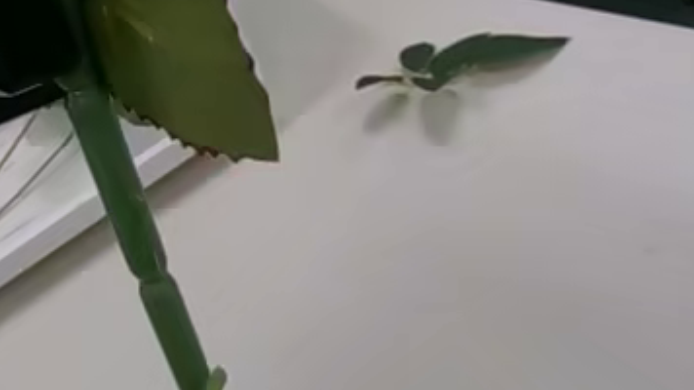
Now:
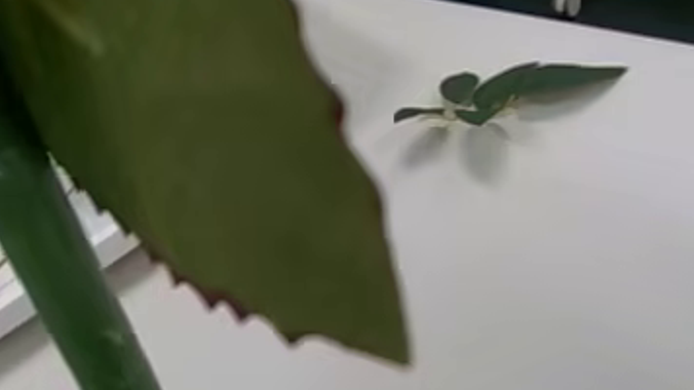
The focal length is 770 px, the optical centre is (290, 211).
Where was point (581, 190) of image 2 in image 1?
[525, 149]
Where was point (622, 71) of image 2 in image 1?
[566, 41]
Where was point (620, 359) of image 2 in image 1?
[553, 297]
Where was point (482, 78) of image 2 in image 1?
[438, 48]
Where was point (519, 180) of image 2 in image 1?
[470, 141]
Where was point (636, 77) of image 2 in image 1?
[579, 46]
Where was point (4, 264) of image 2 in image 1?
out of view
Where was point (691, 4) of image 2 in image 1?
out of view
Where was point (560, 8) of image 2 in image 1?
out of view
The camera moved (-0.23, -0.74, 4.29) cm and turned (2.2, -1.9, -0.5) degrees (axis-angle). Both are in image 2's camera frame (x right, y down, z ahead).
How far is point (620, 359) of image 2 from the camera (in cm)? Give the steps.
In image 1: (553, 297)
Lens distortion: small
Corrected for the turn = (553, 297) rotated by (-2.2, 1.9, 0.5) degrees = (582, 331)
Parallax in x = 582 − 620 = -38 px
Pixels from centre = 582 − 290 = 292 px
Depth = (focal length × move right − pixels from centre × move ahead) ÷ parallax = (770 × (-0.23) − 292 × 4.29) ÷ (-38) = (-177.1 − 1252.68) ÷ (-38) = -1429.78 ÷ (-38) = 37.6 cm
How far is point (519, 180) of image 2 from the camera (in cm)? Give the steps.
In image 1: (470, 141)
Lens distortion: small
Corrected for the turn = (470, 141) rotated by (-2.2, 1.9, 0.5) degrees = (497, 172)
Parallax in x = 497 − 519 = -22 px
Pixels from centre = 497 − 290 = 207 px
Depth = (focal length × move right − pixels from centre × move ahead) ÷ parallax = (770 × (-0.23) − 207 × 4.29) ÷ (-22) = (-177.1 − 888.03) ÷ (-22) = -1065.13 ÷ (-22) = 48.4 cm
